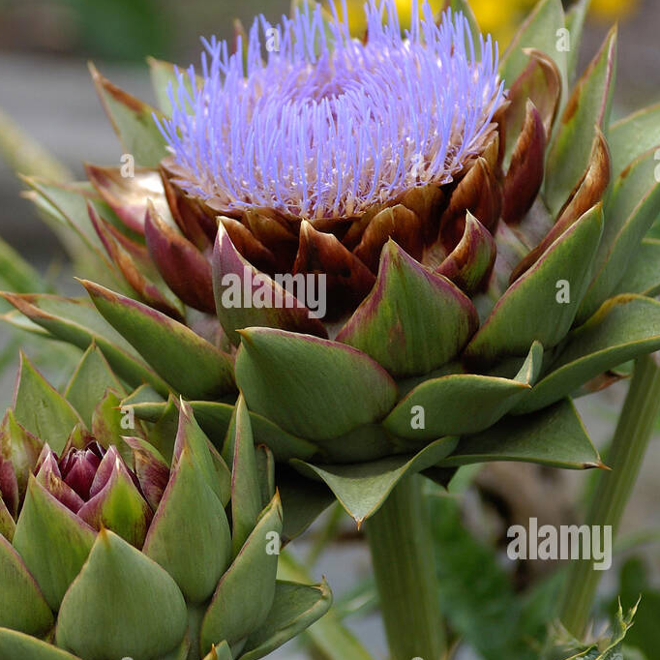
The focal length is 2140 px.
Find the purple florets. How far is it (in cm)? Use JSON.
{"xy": [333, 109], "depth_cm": 47.1}
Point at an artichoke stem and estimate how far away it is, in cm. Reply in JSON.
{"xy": [575, 623], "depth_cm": 48.6}
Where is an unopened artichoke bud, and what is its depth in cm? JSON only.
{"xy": [98, 562], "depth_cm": 40.2}
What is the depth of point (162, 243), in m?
0.462
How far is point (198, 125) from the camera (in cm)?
46.4
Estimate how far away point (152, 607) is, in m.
0.408
